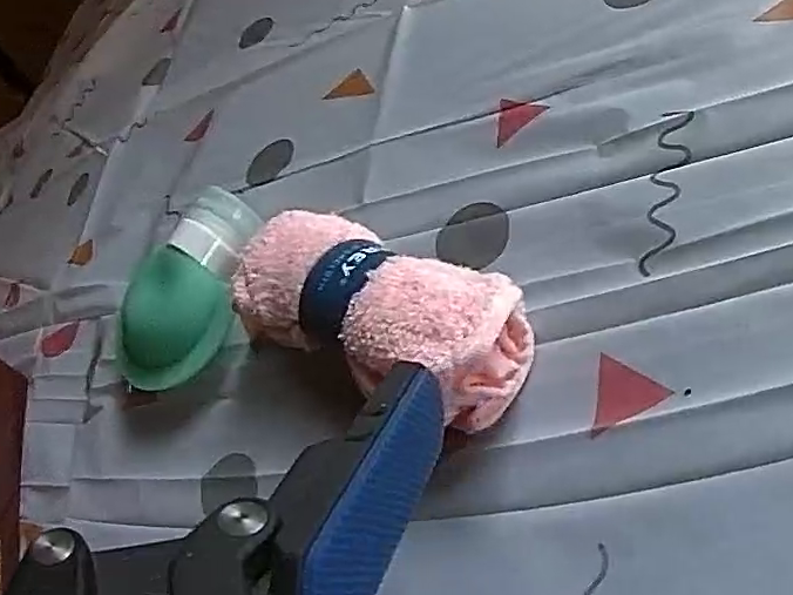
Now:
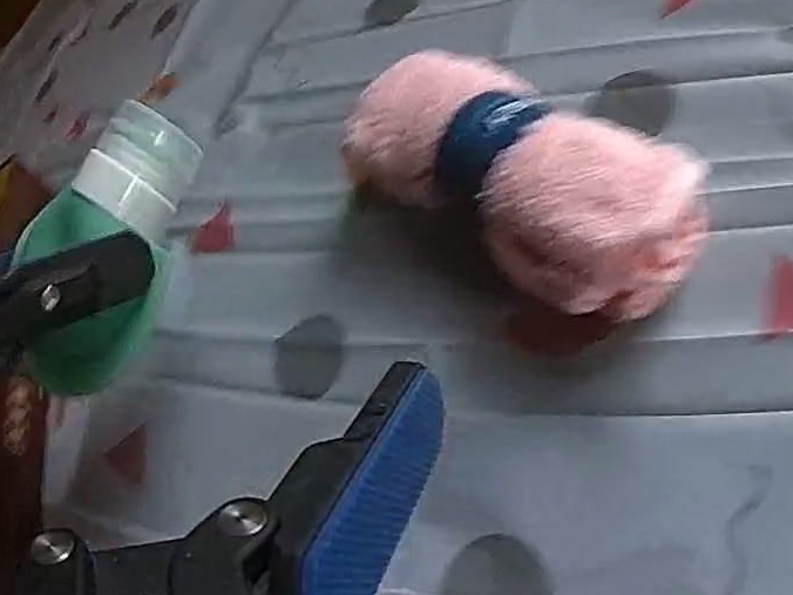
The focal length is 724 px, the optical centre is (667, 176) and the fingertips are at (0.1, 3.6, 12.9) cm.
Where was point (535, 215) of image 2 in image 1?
[384, 349]
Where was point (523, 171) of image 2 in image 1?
[371, 312]
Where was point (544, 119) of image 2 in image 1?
[386, 263]
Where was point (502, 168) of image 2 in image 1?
[355, 311]
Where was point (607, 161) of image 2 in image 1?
[436, 296]
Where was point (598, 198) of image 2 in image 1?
[431, 330]
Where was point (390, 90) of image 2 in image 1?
[262, 249]
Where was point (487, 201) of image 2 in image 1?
[348, 340]
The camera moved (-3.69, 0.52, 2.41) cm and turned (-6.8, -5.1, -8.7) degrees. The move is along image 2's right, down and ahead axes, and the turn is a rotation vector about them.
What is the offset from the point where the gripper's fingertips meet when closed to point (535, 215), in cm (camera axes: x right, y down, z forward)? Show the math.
Same point in image 1: (384, 349)
Lens distortion: too large to triangulate
Depth by eye ≈ 18.3 cm
Right of the camera = (x - centre x) × depth / focal length = (535 - 667) × 18.3 / 724 = -3.3 cm
Down from the camera = (y - centre y) × depth / focal length = (215 - 176) × 18.3 / 724 = 1.0 cm
Offset = (right, down, depth) - fingertips = (-3.3, 1.0, 18.3) - (0.1, 3.6, 12.9) = (-3.4, -2.6, 5.4) cm
Between the fingers? no
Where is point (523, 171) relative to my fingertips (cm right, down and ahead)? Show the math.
Same point in image 1: (371, 312)
Lens distortion: too large to triangulate
Depth by eye ≈ 18.9 cm
Right of the camera = (x - centre x) × depth / focal length = (523 - 667) × 18.9 / 724 = -3.8 cm
Down from the camera = (y - centre y) × depth / focal length = (171 - 176) × 18.9 / 724 = -0.1 cm
Offset = (right, down, depth) - fingertips = (-3.8, -0.1, 18.9) - (0.1, 3.6, 12.9) = (-3.9, -3.7, 6.0) cm
Between the fingers? no
